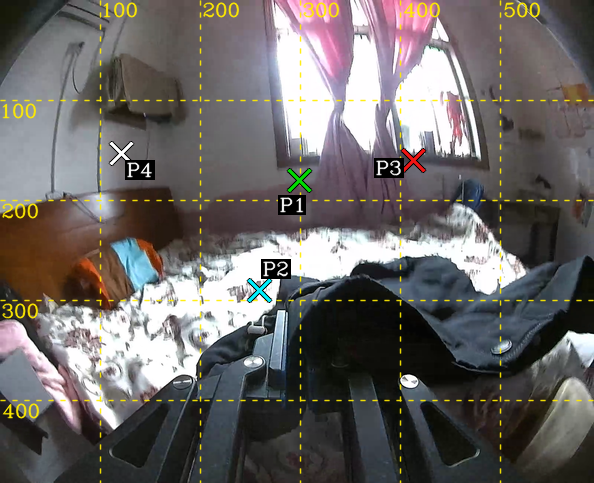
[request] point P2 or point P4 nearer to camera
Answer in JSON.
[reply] {"estimate": "point P2"}
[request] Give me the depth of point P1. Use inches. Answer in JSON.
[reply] {"estimate_in": 61.1}
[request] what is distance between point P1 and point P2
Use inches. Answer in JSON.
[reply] {"estimate_in": 45.5}
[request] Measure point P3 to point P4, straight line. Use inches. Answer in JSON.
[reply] {"estimate_in": 79.1}
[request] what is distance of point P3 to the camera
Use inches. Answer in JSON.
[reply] {"estimate_in": 55.8}
